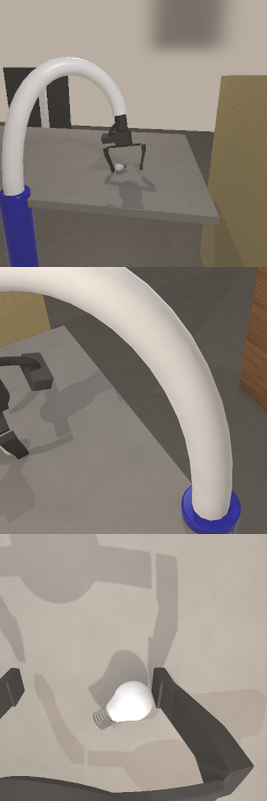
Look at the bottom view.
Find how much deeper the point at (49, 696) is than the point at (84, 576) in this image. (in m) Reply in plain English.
Estimated 0.037m.
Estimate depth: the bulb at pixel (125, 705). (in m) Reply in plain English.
0.137m, roughly.
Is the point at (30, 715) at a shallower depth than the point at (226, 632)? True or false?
False.
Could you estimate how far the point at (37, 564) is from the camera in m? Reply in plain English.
The camera is 0.132m from the point at (37, 564).
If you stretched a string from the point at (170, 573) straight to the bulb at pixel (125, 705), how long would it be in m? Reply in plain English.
I'd say 0.100m.
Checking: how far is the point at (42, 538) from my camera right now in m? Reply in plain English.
0.124m.
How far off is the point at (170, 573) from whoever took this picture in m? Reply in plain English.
Roughly 0.132m from the viewpoint.
